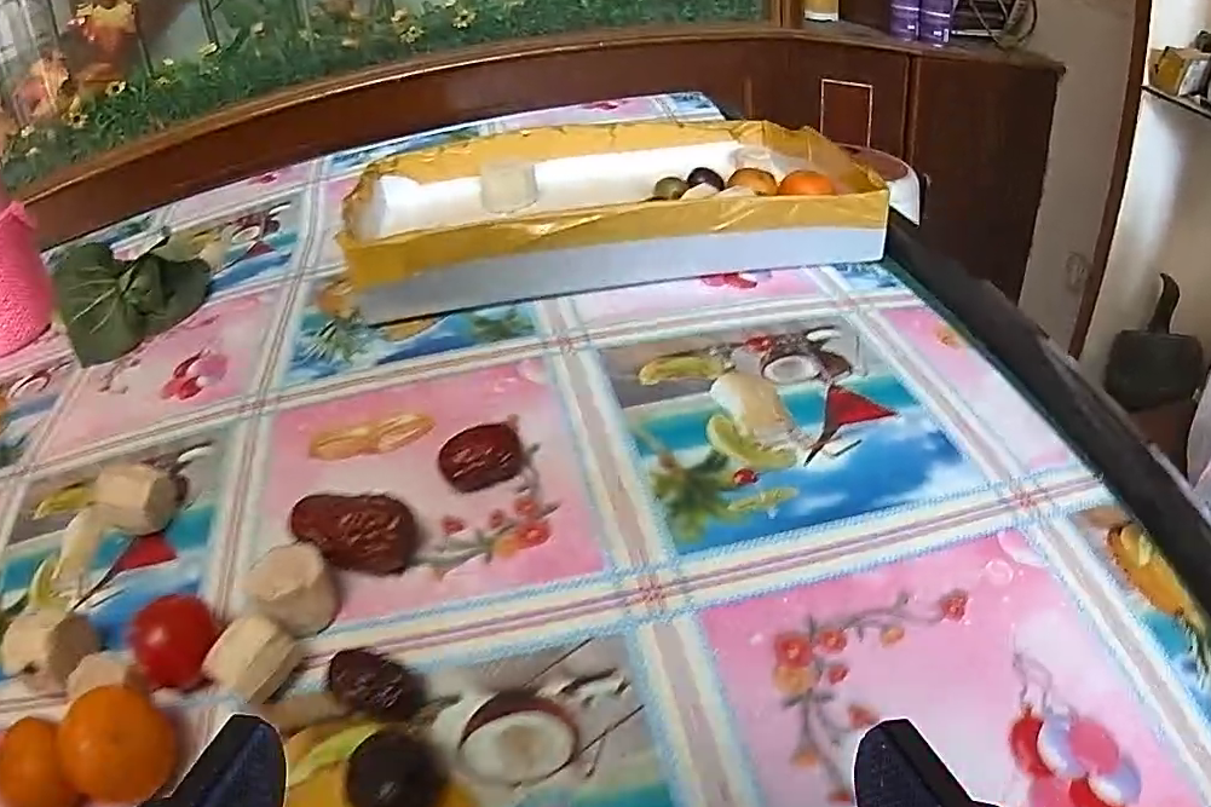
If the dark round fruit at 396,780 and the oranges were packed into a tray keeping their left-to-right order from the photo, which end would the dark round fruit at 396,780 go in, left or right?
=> Right
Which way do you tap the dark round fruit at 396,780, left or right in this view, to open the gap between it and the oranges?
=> Right
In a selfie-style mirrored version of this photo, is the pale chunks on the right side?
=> Yes
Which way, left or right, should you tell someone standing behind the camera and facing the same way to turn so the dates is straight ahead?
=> Left
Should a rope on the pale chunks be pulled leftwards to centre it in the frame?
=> No
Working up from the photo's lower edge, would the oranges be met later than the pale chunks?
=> No
